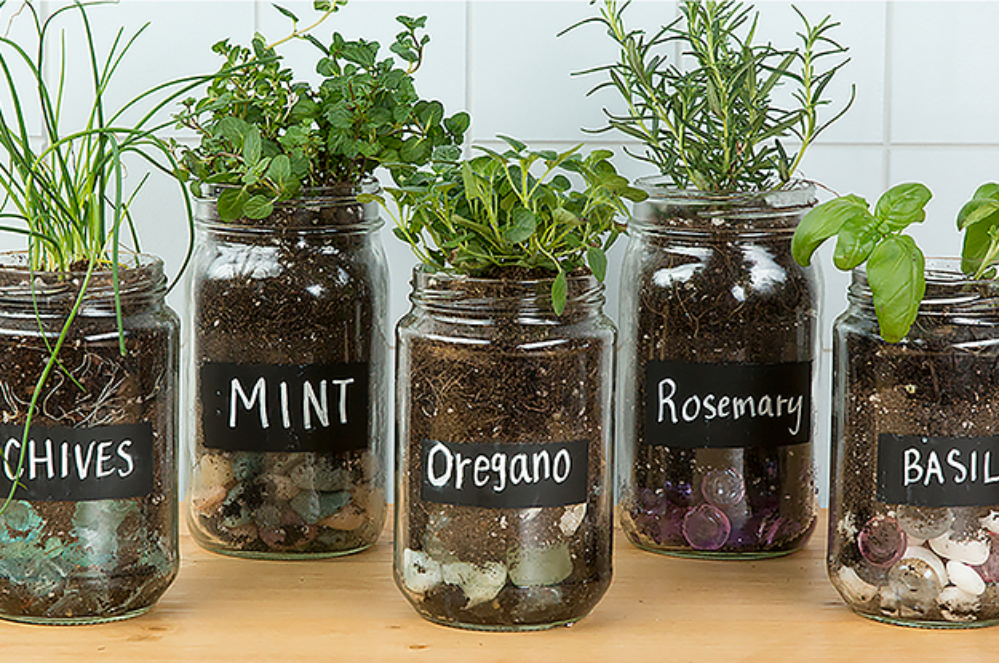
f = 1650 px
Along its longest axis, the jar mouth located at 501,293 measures 0.080 m.
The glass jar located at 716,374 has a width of 0.090 m.
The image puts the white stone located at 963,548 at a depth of 0.678 m.
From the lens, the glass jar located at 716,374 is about 0.762 m away.
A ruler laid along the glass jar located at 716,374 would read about 0.167 m.
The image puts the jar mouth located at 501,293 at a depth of 0.675 m.
